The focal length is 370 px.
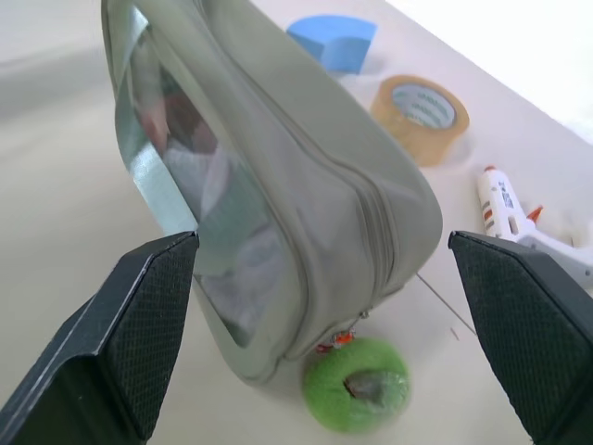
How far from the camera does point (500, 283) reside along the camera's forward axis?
78 mm

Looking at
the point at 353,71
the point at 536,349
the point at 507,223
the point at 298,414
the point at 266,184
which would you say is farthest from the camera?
the point at 353,71

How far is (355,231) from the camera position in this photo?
13.9cm

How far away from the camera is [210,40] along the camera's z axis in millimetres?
157

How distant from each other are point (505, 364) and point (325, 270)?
69 millimetres

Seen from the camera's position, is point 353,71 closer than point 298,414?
No

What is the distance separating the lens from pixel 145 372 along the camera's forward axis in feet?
0.22

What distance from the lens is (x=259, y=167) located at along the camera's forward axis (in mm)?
140

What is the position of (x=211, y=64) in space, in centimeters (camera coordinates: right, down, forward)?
(-3.3, -6.5, 15.1)

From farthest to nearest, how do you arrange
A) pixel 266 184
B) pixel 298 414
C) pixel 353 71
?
pixel 353 71
pixel 298 414
pixel 266 184

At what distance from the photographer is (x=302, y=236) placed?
13.2 cm

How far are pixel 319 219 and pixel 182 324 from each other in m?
0.06

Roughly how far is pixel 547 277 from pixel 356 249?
0.254 feet

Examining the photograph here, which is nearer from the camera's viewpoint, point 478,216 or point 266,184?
point 266,184

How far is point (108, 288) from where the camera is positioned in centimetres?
6.7

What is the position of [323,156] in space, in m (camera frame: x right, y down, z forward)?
(0.013, -0.026, 0.145)

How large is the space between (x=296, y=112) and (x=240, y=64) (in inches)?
1.59

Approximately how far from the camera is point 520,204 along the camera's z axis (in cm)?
39.8

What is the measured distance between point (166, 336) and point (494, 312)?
2.83 inches

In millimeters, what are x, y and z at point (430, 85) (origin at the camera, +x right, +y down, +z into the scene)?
(162, -160, 427)

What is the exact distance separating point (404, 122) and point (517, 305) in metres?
0.34

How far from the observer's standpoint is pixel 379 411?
233mm

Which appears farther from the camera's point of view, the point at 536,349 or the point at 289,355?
the point at 289,355
